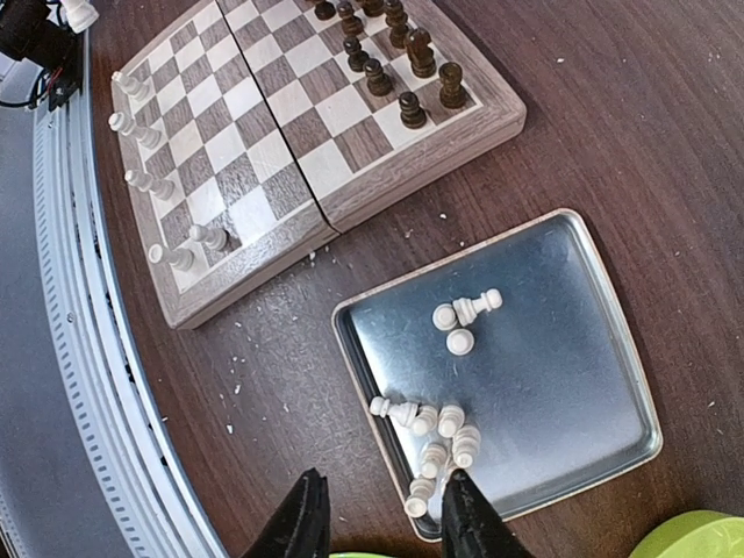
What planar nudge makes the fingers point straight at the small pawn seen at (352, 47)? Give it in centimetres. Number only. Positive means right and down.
-1.8, -13.1
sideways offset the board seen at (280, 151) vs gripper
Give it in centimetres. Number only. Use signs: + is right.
-6.7
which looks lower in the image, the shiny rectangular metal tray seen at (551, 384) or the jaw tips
the jaw tips
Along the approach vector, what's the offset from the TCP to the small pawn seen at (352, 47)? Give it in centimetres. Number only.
20.0
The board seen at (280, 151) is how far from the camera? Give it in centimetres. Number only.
25.1
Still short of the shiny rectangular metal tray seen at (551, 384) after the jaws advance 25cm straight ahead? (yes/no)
no
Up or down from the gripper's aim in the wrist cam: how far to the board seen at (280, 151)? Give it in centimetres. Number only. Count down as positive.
-6.3
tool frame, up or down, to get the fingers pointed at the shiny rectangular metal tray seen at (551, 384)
down
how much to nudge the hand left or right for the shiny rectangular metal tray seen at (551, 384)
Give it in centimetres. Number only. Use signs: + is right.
10.5
